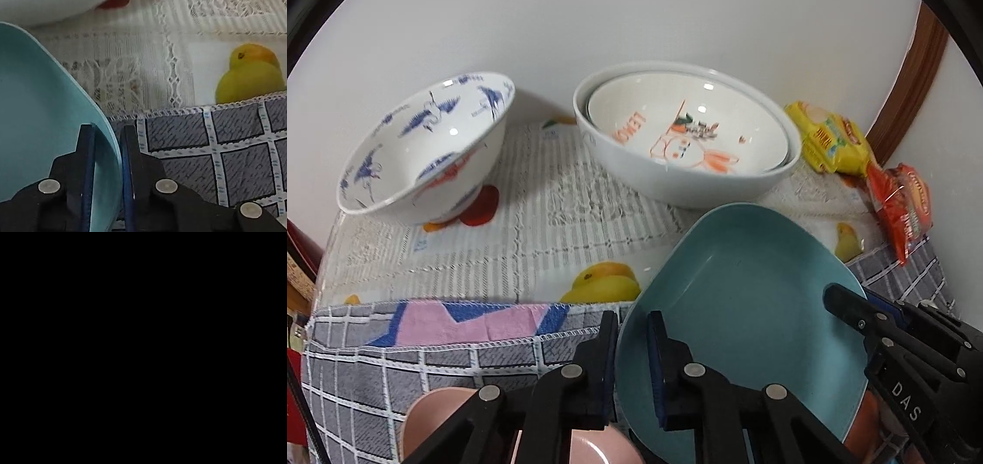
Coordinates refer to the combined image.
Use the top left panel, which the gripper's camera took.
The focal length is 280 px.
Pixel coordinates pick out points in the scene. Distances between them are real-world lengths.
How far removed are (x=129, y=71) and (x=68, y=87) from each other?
6.4cm

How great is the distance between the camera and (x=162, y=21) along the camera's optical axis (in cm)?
20.3

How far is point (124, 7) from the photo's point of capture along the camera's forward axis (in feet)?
0.687

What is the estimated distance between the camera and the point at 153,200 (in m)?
0.080

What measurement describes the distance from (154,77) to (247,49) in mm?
71

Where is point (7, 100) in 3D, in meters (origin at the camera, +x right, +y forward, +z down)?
(-0.074, 0.137, -0.007)

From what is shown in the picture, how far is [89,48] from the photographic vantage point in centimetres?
18.4

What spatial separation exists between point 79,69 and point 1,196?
97 mm

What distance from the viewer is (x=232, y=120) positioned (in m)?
0.168

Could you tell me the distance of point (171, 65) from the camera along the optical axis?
180mm

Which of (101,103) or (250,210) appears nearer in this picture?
(250,210)

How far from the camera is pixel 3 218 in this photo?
0.068m

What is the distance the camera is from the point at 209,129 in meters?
0.166

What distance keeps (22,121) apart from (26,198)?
0.076 m

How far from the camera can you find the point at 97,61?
0.181 meters

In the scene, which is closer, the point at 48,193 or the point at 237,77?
the point at 48,193

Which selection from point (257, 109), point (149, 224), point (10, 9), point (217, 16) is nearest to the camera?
point (149, 224)

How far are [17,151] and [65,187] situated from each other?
0.071 metres

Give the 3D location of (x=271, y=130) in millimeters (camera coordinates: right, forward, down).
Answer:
(83, 165, 12)

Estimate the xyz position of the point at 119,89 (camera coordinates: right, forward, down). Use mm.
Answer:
(-15, 174, -17)

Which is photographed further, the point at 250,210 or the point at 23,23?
the point at 23,23

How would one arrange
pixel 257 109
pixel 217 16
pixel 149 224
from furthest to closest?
pixel 217 16, pixel 257 109, pixel 149 224

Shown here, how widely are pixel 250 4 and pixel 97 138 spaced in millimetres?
182
